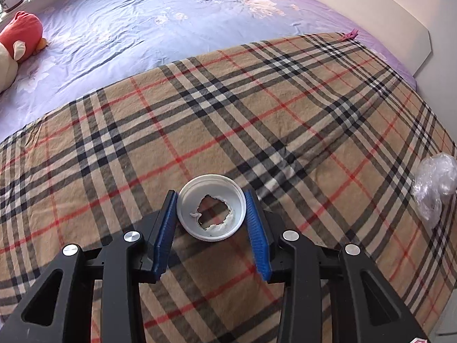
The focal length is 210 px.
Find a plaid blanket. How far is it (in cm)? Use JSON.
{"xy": [309, 121], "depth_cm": 16.5}
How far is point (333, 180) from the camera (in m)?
0.134
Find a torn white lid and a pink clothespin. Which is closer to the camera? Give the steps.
Torn white lid: at (219, 187), depth ≈ 12.3 cm
Pink clothespin: at (351, 35), depth ≈ 29.0 cm
Depths: 12.3 < 29.0
Closer: torn white lid
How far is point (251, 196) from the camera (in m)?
0.110
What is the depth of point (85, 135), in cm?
15.6
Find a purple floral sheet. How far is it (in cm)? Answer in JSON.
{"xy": [141, 20], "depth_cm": 72.5}
